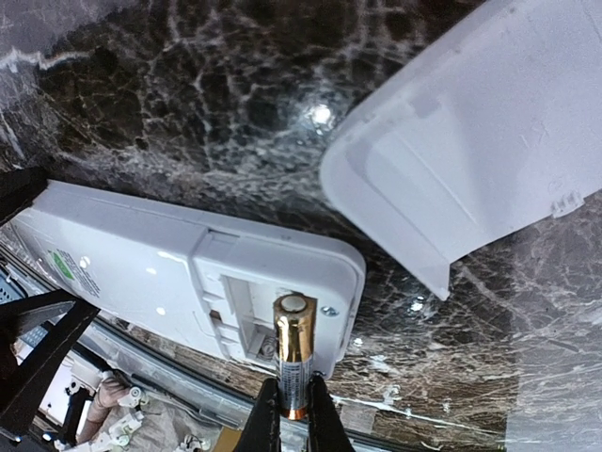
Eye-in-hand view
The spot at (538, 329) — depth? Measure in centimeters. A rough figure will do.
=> 7 cm
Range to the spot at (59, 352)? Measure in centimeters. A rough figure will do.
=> 10 cm
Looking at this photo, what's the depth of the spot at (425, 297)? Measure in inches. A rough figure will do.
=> 3 in
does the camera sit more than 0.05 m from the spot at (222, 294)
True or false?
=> True
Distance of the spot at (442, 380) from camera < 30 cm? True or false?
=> True
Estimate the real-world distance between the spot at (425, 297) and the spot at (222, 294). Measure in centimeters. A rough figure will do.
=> 5 cm
